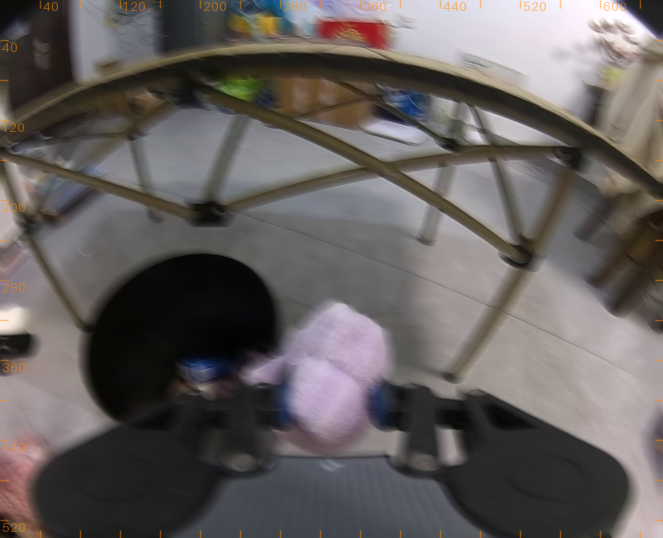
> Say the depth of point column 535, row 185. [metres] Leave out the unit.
1.35
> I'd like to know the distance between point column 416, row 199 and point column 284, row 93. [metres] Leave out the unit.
1.13
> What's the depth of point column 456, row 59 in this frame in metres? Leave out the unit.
1.41
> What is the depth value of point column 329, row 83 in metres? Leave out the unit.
1.36
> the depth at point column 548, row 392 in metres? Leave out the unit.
0.55
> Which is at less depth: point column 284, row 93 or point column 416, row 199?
point column 416, row 199
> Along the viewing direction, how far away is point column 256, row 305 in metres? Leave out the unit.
0.37
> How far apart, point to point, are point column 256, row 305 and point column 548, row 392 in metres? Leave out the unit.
0.64
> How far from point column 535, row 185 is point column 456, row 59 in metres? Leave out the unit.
0.97
